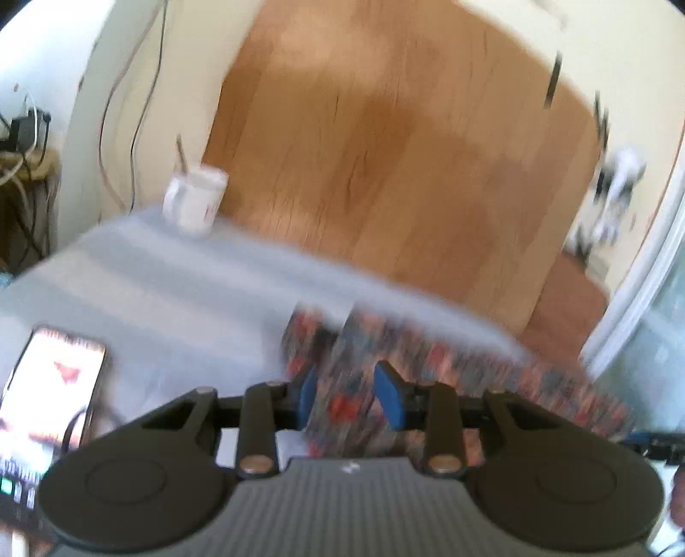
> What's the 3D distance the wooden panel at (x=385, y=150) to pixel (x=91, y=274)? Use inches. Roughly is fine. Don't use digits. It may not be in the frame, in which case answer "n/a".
eighteen inches
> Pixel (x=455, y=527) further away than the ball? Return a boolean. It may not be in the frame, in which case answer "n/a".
n/a
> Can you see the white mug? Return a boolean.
true
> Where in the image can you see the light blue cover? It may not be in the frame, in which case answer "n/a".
(x=171, y=291)
